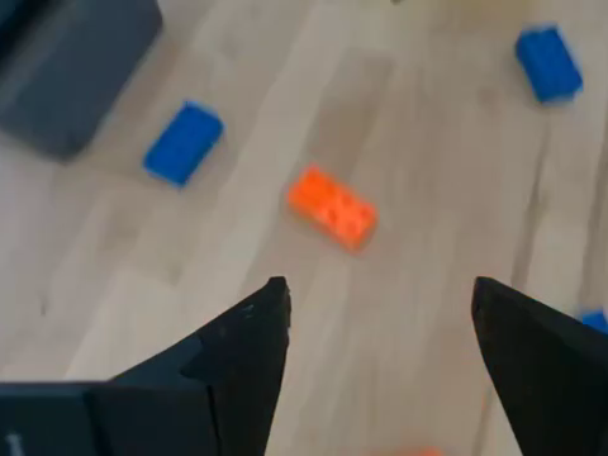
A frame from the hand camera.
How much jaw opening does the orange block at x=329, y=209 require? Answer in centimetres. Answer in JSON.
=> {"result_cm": 3.8}
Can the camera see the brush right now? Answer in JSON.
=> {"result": false}
